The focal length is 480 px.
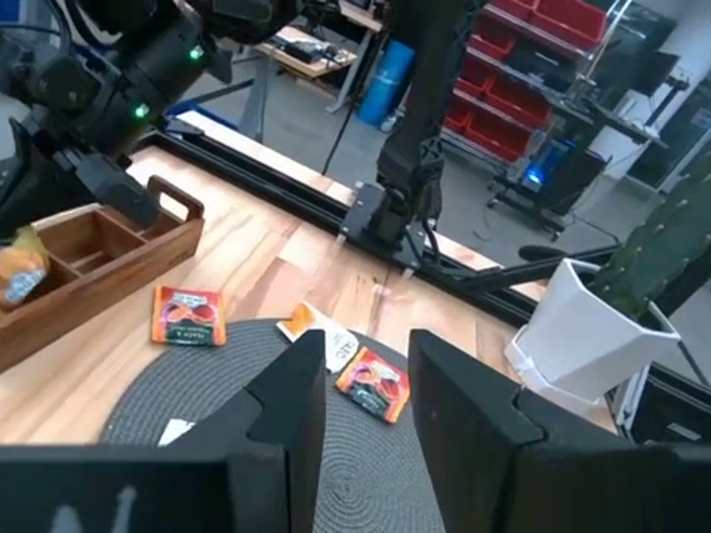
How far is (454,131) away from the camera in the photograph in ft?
14.603

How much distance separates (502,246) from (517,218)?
0.759 meters

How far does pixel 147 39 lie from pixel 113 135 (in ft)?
0.237

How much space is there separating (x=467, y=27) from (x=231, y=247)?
1.176 feet

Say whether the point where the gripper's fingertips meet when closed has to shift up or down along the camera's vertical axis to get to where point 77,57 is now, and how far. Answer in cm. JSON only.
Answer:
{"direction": "up", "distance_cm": 15.6}

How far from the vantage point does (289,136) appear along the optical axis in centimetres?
334.7

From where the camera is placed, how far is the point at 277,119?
11.652ft

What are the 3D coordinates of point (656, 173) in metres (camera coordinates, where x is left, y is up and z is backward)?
(-2.919, 0.899, -4.825)

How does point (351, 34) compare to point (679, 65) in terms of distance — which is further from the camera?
point (351, 34)

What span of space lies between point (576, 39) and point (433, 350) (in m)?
4.562

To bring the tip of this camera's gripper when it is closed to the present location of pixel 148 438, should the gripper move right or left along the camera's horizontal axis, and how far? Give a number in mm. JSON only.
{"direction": "left", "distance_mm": 152}

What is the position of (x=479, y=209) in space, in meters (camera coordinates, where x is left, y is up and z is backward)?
(-0.961, 0.446, -3.832)

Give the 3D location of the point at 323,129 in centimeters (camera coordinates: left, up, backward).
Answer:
(26.0, 108.8, -381.2)

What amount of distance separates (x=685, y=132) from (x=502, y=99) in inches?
67.90

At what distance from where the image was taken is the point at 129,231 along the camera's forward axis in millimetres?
433

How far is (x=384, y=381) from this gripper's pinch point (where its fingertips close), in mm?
387

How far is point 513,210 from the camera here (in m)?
4.219

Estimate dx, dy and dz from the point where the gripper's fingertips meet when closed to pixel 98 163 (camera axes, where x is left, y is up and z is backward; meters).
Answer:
(0.166, 0.086, -0.184)

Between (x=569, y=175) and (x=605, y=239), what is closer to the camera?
(x=569, y=175)

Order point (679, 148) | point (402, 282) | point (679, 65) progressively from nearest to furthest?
point (402, 282)
point (679, 65)
point (679, 148)

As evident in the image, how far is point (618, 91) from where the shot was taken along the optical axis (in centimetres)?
381.6

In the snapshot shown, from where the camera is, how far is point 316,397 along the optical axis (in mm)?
81

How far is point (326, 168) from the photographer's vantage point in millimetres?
2958

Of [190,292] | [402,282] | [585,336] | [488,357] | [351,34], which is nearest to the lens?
[190,292]

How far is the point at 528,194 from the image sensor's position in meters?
4.183

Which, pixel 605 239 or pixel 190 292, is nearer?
pixel 190 292

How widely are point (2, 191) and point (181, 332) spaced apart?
0.582ft
